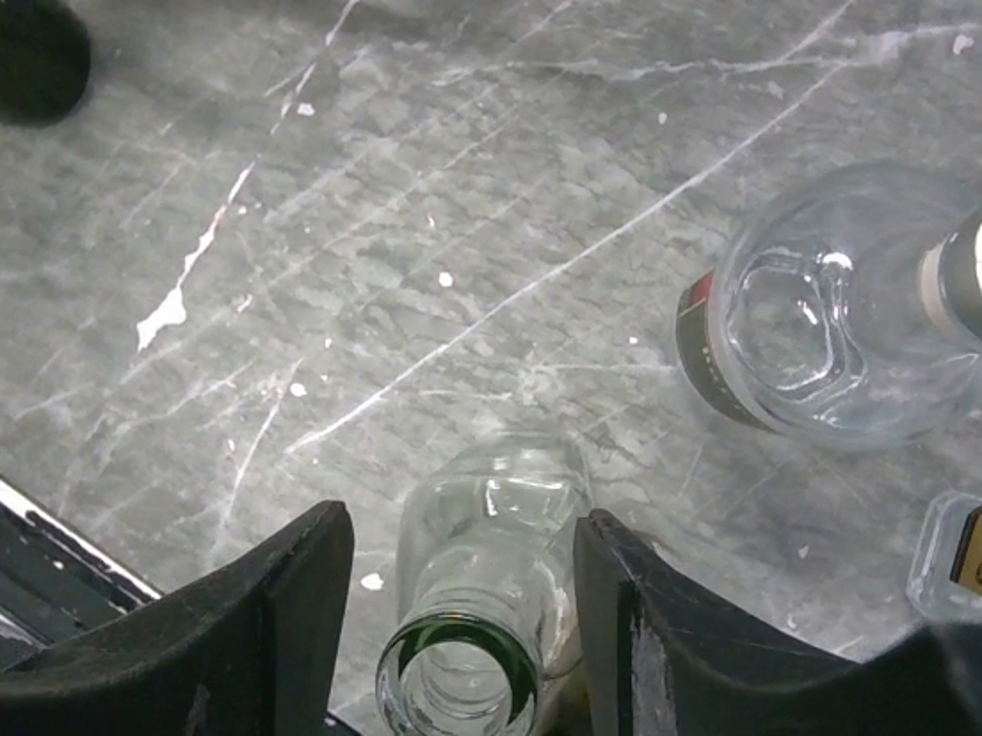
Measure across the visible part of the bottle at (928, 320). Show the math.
Physical size ≈ 8.1 cm
Endpoints: (854, 166), (970, 408)
Size in pixels = √((970 − 854)² + (408 − 166)²) = 268 px
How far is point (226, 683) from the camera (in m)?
0.082
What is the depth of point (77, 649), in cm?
7.8
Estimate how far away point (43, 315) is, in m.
0.411
